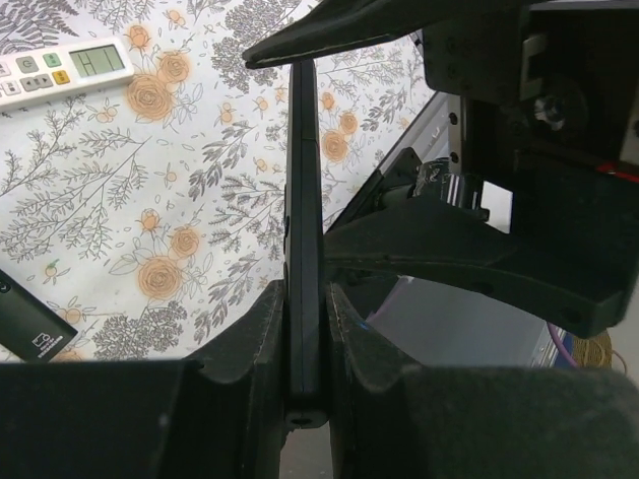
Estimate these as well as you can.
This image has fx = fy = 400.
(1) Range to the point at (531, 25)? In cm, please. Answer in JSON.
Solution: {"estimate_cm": 14}
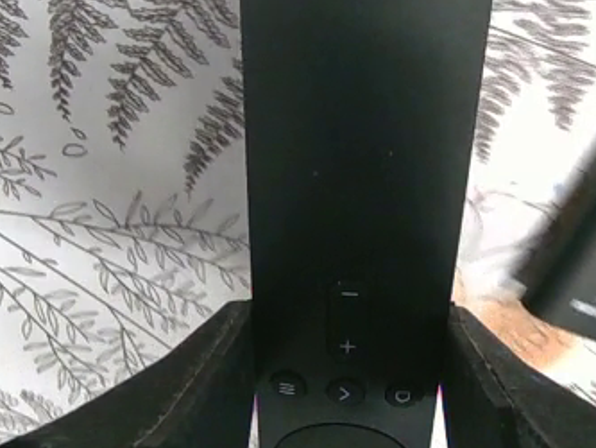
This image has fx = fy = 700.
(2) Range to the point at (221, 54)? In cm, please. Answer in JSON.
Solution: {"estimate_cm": 15}
